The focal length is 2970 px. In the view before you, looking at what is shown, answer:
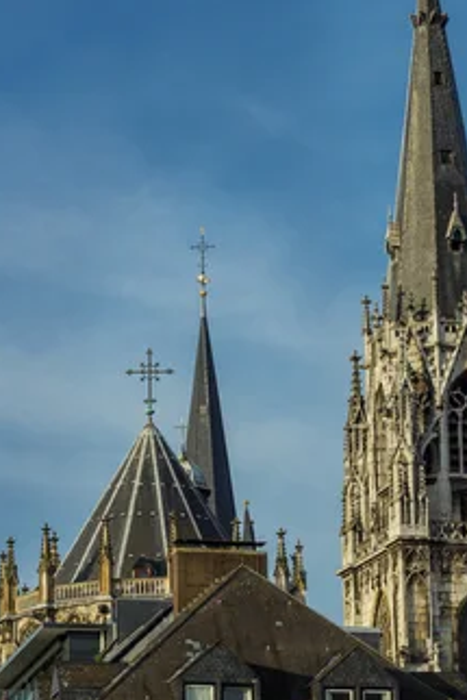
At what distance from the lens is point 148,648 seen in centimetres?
6490

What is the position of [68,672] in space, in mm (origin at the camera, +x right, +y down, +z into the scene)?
(-3630, 7098, 65654)

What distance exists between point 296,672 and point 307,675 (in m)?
0.25

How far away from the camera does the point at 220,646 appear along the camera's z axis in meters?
64.5

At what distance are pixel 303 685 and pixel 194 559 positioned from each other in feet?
21.2

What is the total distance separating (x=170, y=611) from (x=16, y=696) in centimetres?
589

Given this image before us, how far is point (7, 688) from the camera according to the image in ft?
259

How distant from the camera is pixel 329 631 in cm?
6630

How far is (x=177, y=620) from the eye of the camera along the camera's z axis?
65.7 m

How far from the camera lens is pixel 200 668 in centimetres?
6382

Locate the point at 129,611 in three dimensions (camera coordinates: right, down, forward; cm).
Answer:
(-265, 666, 7587)

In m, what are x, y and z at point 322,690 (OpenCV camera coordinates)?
(1.93, 7.37, 64.58)

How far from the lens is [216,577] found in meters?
70.5

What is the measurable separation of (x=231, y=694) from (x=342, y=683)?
97.1 inches

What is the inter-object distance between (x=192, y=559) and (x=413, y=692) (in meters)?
7.54

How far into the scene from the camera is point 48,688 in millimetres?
66617

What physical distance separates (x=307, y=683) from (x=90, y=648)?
12058mm

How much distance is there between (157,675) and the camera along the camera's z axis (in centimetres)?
6407
